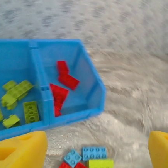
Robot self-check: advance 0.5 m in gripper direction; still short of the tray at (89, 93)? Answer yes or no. no
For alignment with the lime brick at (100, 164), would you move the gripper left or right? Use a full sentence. The lateral correction needed for the lime brick at (100, 164) is to the right.
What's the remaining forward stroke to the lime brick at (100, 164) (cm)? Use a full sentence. Along where the gripper points, the separation between its tips and the lime brick at (100, 164) is 17.4 cm.
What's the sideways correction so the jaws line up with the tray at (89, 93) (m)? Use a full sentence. Laterally, the tray at (89, 93) lies away from the gripper tips by 0.022 m to the left.
